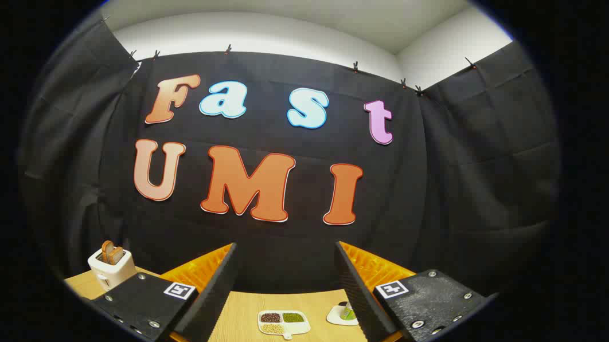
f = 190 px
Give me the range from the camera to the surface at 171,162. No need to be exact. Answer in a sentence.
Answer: Seen from the camera, the surface at 171,162 lies at a depth of 70 centimetres.
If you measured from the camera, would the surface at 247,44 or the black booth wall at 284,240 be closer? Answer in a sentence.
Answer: Depth-wise, of the surface at 247,44 and the black booth wall at 284,240, the nearer is the black booth wall at 284,240.
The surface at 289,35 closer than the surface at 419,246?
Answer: No
